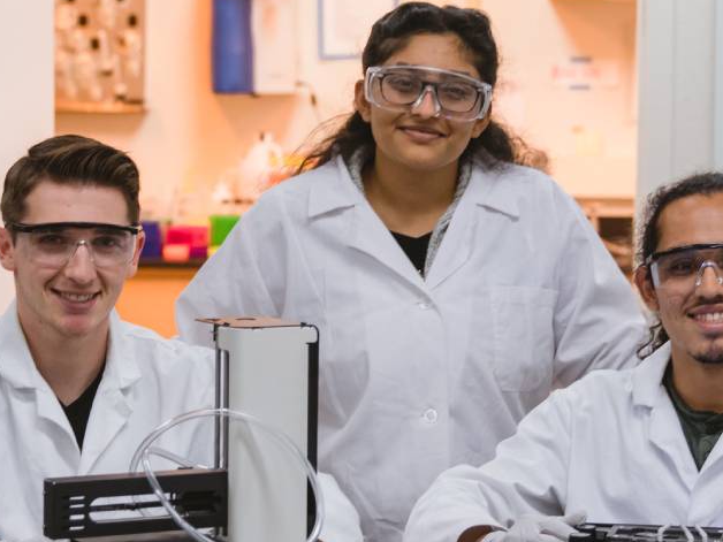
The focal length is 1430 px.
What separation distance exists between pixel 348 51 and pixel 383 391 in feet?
9.67

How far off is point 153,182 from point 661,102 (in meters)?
2.73

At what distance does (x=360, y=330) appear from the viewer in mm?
2251

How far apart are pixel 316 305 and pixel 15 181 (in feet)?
1.89

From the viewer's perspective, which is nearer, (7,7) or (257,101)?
(7,7)

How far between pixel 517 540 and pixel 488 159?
94 cm

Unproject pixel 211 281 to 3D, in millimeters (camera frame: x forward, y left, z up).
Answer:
(2299, 240, -17)

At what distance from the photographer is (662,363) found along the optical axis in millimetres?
1948

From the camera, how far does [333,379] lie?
225 centimetres

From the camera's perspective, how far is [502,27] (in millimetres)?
4872

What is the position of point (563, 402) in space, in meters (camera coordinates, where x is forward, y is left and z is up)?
(1.95, -0.28, -0.18)

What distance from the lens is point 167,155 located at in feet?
16.7

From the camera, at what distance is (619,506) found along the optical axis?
1867 mm

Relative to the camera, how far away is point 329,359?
2254mm

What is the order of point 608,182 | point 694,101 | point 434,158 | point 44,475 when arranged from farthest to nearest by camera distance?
point 608,182, point 694,101, point 434,158, point 44,475

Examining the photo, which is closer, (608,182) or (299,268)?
(299,268)

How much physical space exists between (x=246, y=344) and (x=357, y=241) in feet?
2.75

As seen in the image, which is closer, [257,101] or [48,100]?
[48,100]

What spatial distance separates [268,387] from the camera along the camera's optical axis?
1.46 meters

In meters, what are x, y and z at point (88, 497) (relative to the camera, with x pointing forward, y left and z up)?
(1.42, 0.27, -0.22)

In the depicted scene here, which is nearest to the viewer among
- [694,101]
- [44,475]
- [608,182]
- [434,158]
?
[44,475]

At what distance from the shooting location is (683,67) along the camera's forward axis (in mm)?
2664

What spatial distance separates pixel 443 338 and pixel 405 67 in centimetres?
43
